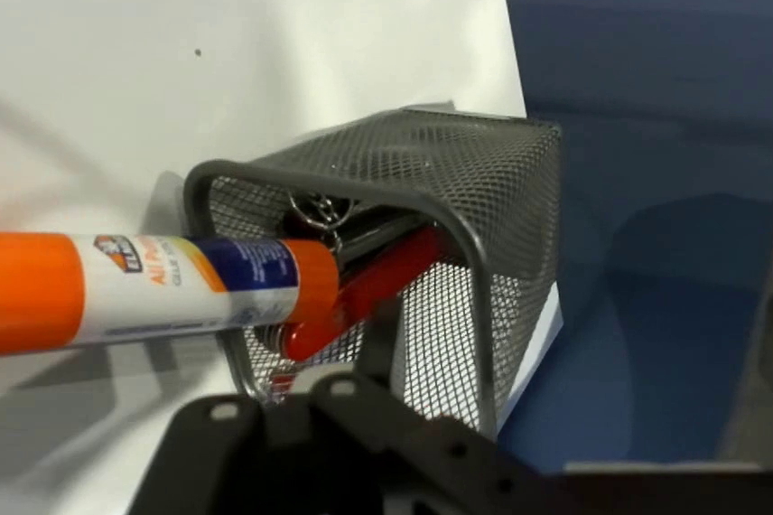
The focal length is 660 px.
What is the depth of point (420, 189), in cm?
17.1
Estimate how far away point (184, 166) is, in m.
0.20
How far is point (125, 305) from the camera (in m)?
0.15
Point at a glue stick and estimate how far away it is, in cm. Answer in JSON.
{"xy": [14, 292], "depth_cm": 13.1}
